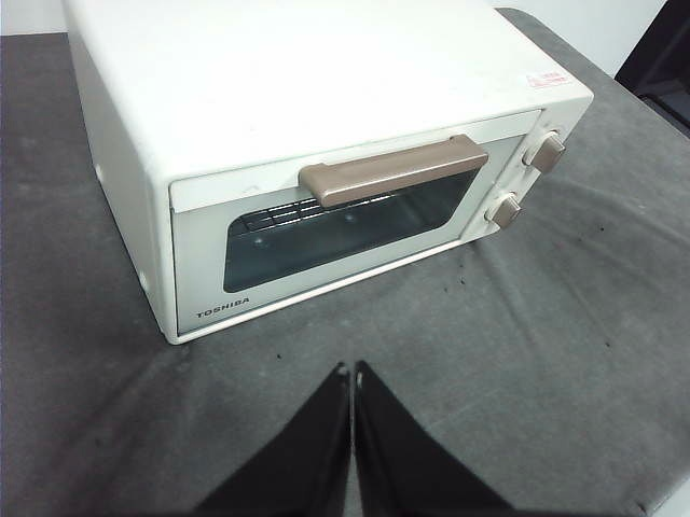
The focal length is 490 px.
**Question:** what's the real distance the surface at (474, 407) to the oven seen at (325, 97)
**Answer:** 11.5 inches

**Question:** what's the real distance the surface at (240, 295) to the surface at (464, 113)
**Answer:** 8.3 inches

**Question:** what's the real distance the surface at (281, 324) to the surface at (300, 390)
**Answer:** 2.5 inches

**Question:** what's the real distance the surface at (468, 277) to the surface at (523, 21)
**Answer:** 29.4 inches

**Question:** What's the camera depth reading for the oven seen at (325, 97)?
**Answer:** 12.2 inches

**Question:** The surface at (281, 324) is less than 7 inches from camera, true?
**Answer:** no

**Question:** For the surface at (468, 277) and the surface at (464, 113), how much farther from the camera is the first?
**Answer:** 7.4 inches

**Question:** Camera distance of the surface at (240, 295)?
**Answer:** 14.8 inches

